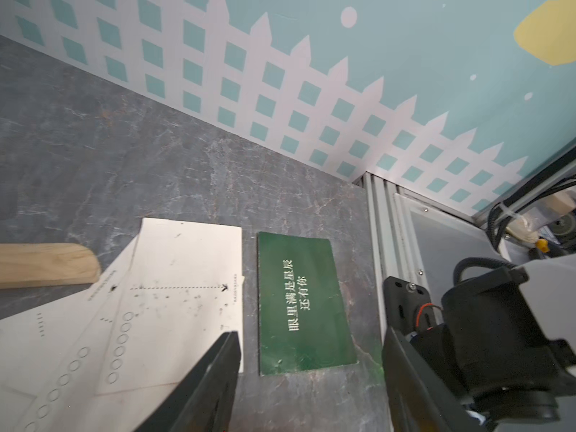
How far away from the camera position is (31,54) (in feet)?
1.151

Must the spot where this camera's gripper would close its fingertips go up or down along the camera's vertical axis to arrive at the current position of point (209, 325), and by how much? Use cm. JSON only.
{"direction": "down", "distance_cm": 4.4}

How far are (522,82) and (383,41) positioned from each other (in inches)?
8.27

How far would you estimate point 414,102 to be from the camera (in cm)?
35.4

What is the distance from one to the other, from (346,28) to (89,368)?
16.26 inches

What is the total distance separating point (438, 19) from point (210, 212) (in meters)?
0.360

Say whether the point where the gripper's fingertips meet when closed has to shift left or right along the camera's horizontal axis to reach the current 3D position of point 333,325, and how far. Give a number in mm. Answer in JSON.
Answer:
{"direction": "right", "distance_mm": 42}

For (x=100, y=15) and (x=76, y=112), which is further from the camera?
(x=100, y=15)

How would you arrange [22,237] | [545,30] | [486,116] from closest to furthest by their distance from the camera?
[22,237], [545,30], [486,116]

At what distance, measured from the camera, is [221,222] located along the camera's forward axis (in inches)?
11.59

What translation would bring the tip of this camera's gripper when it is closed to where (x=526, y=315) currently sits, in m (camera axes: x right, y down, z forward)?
(0.151, 0.015, 0.053)

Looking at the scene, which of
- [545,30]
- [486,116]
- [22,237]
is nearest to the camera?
[22,237]

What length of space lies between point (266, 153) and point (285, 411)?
313mm

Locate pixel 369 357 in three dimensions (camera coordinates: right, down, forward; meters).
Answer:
(0.089, 0.142, 0.256)

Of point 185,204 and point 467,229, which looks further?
point 467,229

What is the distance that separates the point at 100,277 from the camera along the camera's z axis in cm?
22.3

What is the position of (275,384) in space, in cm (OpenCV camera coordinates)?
(-1.0, 13.7, 21.5)

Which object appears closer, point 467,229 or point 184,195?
point 184,195

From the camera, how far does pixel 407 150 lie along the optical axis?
413mm

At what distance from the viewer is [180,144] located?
0.347 meters

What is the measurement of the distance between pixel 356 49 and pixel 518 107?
0.265 metres

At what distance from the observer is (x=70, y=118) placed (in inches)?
12.24

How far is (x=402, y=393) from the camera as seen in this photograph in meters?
0.077

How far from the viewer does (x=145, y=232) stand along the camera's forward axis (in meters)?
0.257

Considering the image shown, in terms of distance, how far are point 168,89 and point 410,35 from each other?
376 millimetres

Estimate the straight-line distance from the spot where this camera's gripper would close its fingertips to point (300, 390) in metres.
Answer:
0.156

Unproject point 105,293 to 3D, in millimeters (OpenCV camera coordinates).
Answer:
(-151, 60, 217)
